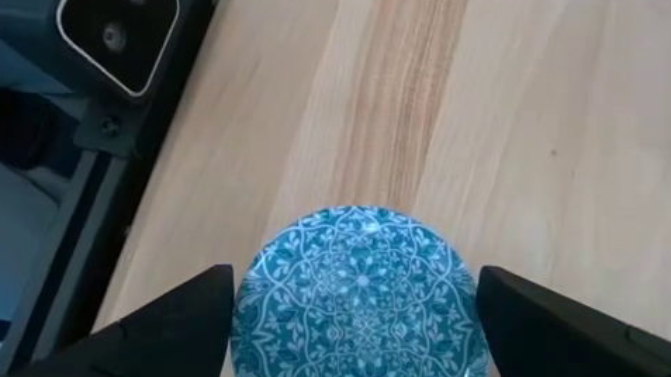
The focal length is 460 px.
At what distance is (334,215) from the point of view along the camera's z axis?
0.110 meters

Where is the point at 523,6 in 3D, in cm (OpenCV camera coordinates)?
(6.7, -6.4, 16.6)

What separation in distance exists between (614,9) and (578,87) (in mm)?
32

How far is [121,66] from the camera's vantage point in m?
0.146

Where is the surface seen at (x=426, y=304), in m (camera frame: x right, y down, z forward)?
(0.020, 0.026, 0.102)

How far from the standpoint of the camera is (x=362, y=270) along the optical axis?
102mm

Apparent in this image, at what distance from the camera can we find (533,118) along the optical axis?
15.5 cm

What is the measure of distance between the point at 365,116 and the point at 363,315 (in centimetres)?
8.3

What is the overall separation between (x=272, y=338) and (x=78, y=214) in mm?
105

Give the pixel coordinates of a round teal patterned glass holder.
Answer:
[359, 327]

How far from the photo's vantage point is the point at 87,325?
157 millimetres

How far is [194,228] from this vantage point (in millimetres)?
159

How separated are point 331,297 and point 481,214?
0.070 m

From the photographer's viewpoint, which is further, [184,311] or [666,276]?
[666,276]

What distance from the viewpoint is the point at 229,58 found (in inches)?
6.91

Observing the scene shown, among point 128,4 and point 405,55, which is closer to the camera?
point 128,4

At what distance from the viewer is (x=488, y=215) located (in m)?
0.148

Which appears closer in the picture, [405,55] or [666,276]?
[666,276]
